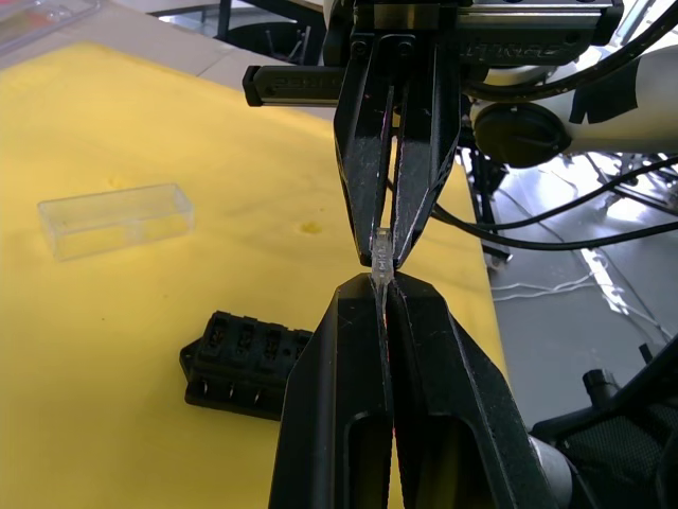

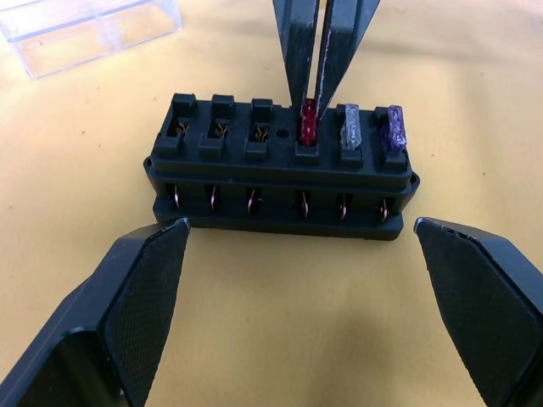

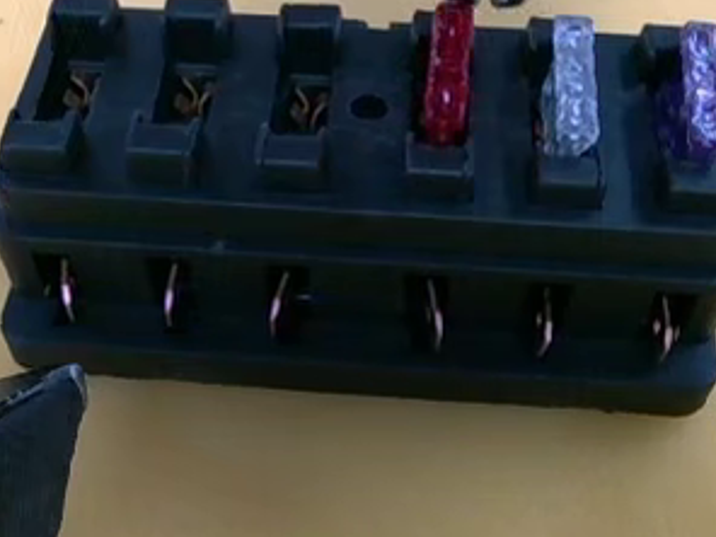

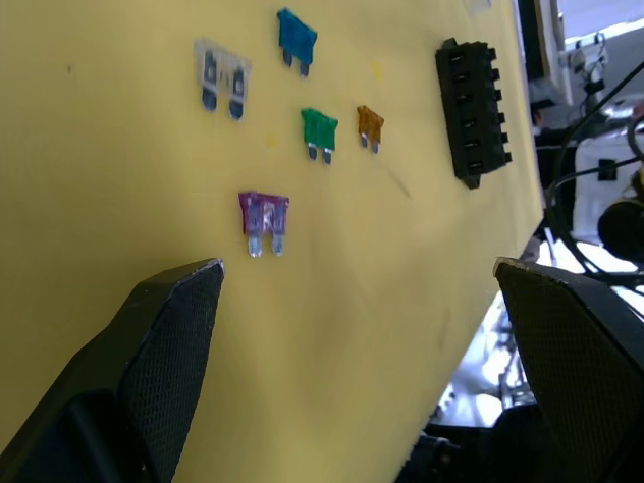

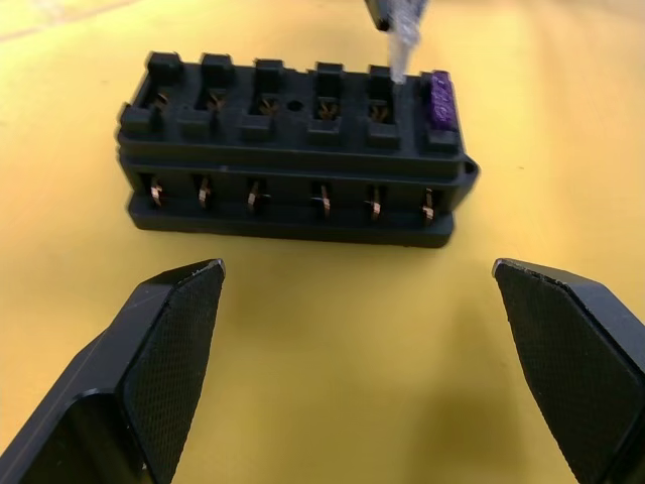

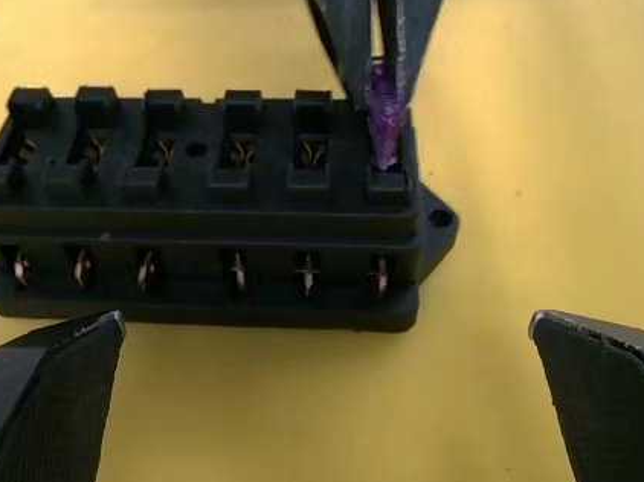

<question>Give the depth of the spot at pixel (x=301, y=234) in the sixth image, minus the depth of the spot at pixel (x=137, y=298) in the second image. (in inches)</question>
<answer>2.1 inches</answer>
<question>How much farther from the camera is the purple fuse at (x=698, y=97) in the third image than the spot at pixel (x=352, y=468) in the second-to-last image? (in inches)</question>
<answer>1.1 inches</answer>
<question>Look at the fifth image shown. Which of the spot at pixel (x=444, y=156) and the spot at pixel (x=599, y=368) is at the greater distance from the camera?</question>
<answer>the spot at pixel (x=444, y=156)</answer>
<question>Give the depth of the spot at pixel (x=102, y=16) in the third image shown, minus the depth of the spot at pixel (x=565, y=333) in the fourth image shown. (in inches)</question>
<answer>2.1 inches</answer>
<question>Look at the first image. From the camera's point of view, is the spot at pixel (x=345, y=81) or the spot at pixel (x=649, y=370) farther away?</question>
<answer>the spot at pixel (x=649, y=370)</answer>
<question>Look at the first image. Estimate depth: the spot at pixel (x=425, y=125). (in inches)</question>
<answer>4.2 inches</answer>
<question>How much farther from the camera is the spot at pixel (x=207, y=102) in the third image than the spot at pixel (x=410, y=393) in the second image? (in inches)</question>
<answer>1.1 inches</answer>
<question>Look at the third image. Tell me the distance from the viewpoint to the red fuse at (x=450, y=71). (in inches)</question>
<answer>4.5 inches</answer>
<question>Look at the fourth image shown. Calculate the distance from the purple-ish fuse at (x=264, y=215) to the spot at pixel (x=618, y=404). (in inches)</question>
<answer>3.8 inches</answer>
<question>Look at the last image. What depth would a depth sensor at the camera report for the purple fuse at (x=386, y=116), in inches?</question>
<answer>4.4 inches</answer>
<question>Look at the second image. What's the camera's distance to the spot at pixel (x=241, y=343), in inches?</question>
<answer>4.3 inches</answer>
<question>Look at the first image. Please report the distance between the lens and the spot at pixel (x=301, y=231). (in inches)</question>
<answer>13.6 inches</answer>
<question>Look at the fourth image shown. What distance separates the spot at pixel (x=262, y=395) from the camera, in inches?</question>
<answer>4.6 inches</answer>
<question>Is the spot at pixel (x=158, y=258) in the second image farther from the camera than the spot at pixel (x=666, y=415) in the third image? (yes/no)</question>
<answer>no</answer>
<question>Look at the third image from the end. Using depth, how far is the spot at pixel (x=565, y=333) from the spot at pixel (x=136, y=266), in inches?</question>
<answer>3.6 inches</answer>
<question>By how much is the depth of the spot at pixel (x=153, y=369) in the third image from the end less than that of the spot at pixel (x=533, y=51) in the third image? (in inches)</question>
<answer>2.3 inches</answer>
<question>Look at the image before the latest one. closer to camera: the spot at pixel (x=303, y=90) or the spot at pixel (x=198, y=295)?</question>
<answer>the spot at pixel (x=198, y=295)</answer>
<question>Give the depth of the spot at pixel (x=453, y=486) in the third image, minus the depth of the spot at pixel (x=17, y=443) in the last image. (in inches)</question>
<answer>2.4 inches</answer>
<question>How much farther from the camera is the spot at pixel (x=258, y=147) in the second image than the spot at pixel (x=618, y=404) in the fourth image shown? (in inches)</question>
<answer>2.1 inches</answer>
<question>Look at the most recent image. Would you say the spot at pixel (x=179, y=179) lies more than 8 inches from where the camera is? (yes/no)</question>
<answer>no</answer>
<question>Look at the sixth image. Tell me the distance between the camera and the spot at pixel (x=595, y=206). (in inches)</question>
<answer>6.2 inches</answer>
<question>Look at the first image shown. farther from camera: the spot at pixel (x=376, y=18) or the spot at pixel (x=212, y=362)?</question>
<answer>the spot at pixel (x=212, y=362)</answer>
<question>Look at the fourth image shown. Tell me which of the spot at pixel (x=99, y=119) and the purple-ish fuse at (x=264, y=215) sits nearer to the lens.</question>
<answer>the spot at pixel (x=99, y=119)</answer>
